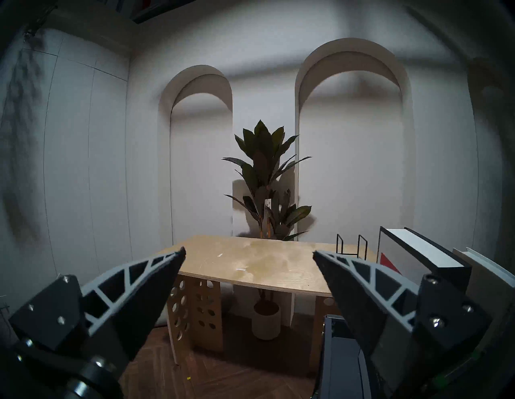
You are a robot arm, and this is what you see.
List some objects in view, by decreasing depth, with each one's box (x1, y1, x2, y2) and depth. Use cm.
- green potted plant: [223, 120, 311, 339]; 140.7 cm
- white plant pot: [252, 305, 281, 340]; 138.3 cm

